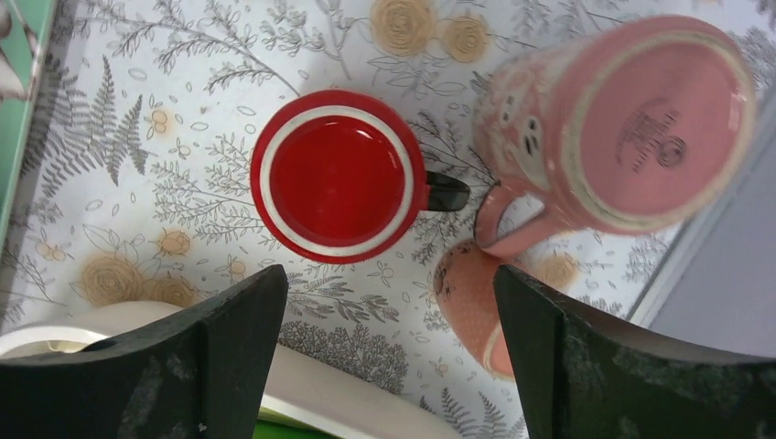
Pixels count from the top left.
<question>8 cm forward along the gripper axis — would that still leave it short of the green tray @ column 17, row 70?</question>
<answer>yes</answer>
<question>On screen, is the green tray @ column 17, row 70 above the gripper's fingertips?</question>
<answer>yes</answer>
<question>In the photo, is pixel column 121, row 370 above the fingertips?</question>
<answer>no</answer>
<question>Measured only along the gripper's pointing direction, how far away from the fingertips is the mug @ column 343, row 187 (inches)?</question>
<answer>roughly 2 in</answer>
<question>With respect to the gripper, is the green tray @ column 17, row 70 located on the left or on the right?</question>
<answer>left</answer>
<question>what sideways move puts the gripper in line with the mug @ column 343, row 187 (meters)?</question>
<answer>left by 0.02 m</answer>
